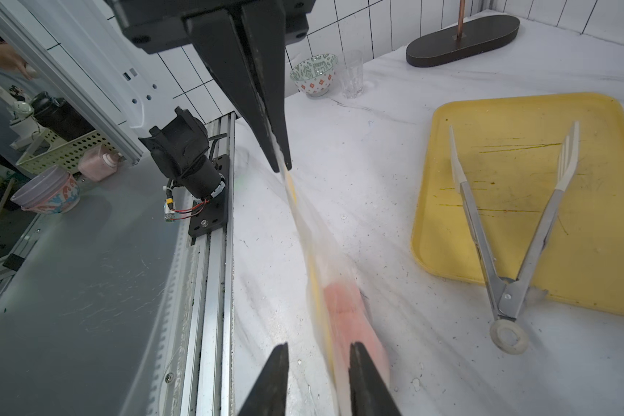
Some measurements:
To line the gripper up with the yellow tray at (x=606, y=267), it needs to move 0.267 meters to the right.
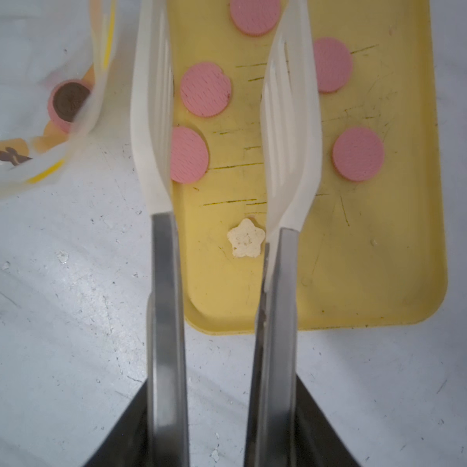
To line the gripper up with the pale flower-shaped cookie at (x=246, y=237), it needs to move 0.018 meters to the right.
